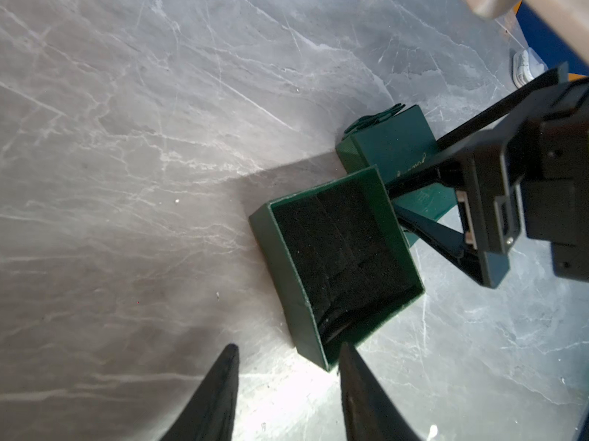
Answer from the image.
Estimate the sideways and vertical offset of the box located at (329,236) from the gripper's line of sight. Reply in plain English.
Shift it 2.3 cm right and 0.9 cm up.
